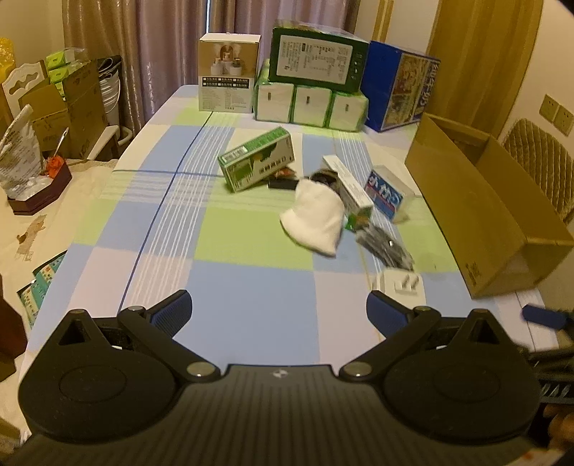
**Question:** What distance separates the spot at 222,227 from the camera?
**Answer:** 14.0 in

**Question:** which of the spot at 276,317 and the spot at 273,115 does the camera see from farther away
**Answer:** the spot at 273,115

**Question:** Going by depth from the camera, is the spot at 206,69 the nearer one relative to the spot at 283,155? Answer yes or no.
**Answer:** no

